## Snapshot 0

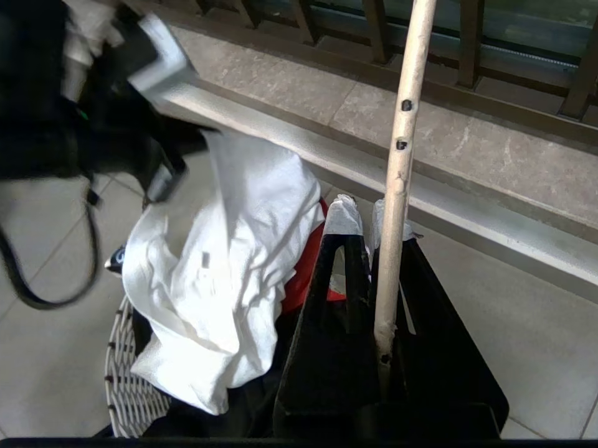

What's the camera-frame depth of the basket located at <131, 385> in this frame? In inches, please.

20.9

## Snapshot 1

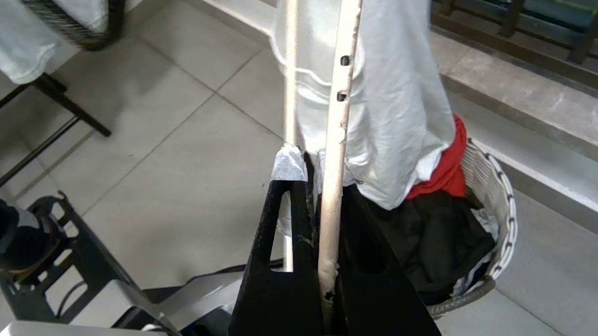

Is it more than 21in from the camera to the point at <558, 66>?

Yes.

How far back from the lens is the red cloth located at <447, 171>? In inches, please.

24.9

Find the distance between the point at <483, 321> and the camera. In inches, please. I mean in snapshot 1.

32.2

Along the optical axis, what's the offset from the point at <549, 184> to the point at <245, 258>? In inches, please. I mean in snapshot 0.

-3.0

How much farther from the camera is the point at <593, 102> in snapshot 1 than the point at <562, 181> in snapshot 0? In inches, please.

9.3

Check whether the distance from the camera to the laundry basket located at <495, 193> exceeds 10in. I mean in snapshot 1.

Yes.

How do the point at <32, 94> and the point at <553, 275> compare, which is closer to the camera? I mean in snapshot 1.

point at <553, 275>

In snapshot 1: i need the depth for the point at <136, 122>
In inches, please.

52.3

